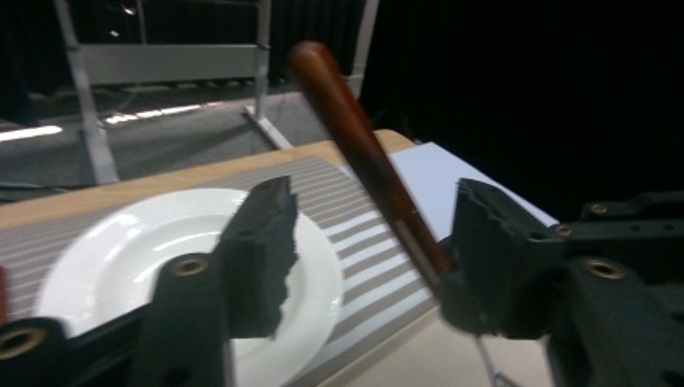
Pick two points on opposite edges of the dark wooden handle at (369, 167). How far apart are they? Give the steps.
Real span ≈ 1.1 cm
Edges: (356, 176), (386, 157)
Span in pixels = √((386 - 356)² + (176 - 157)²) = 36 px
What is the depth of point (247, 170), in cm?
47.2
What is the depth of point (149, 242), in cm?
30.1
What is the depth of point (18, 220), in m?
0.344
